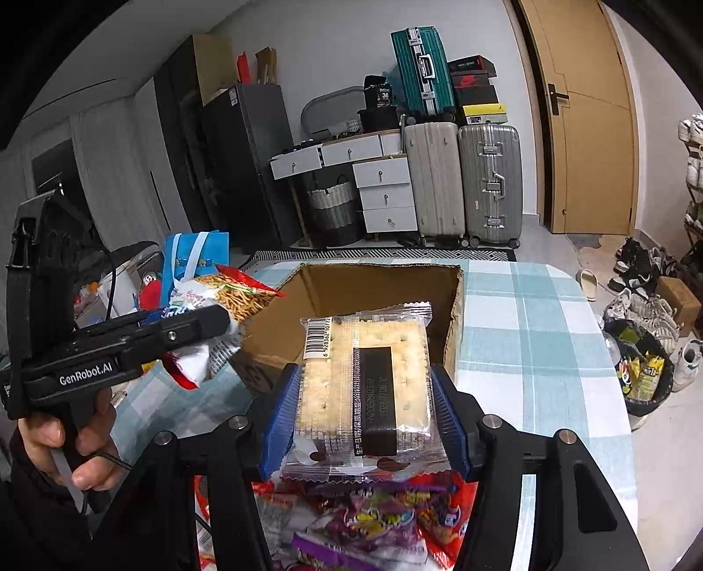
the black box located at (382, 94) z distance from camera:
1.4 meters
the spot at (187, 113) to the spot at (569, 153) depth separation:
0.5 meters
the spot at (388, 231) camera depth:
2.0 meters
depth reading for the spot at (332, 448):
0.1 meters
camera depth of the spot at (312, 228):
2.2 meters
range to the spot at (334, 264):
0.3 meters
